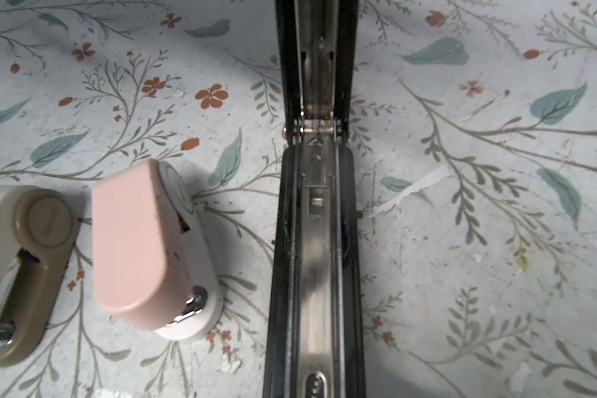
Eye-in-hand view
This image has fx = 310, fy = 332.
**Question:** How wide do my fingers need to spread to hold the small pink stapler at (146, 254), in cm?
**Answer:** About 4.4 centimetres.

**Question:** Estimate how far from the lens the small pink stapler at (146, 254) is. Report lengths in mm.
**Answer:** About 90 millimetres.

